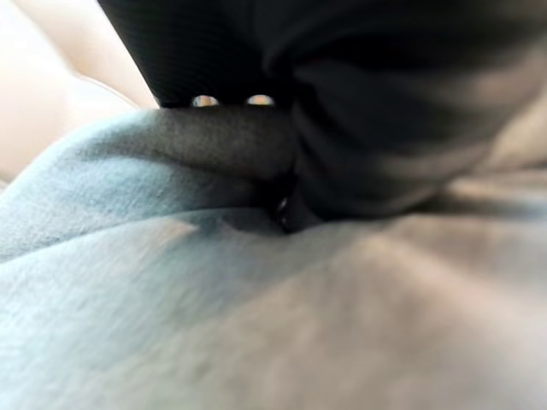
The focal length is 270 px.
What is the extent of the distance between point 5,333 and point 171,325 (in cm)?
3.9

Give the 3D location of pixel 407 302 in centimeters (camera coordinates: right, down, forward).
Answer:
(3.3, 2.1, 6.9)

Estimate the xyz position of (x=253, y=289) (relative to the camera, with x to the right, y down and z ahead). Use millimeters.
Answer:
(-7, 19, 75)

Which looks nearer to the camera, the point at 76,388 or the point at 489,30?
the point at 489,30

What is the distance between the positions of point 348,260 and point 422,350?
0.027m

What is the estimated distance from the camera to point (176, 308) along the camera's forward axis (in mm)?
73

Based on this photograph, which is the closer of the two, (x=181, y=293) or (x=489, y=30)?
(x=489, y=30)

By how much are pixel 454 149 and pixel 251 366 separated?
0.068 m

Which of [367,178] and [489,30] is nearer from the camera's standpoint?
[489,30]

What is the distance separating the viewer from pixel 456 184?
83 millimetres

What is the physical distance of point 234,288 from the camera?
7.5 centimetres

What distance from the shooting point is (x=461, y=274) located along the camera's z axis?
2.83 inches

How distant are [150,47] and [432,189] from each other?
85 millimetres

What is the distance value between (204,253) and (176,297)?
0.048 feet

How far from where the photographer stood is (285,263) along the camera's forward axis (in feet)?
0.262

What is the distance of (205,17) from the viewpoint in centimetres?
6.2

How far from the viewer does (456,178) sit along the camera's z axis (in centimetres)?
7.0

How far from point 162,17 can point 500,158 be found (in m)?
0.096

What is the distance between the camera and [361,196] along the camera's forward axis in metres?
0.077

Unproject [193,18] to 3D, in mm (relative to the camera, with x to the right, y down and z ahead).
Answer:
(-20, -47, 63)

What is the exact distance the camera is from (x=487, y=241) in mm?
76
